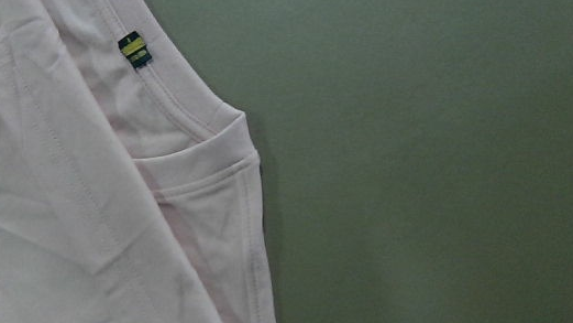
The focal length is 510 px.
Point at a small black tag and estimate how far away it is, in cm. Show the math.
Position in the image: (131, 44)
Opposite edges: (125, 36), (144, 64)
Span in pixels = √((144 - 125)² + (64 - 36)²) = 34 px
Actual span ≈ 1.7 cm
Depth = focal length × actual span / span in pixels = 510 × 1.7 / 34 = 25.5 cm
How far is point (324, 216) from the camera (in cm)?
23.8
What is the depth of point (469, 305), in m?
0.226
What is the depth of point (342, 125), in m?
0.239
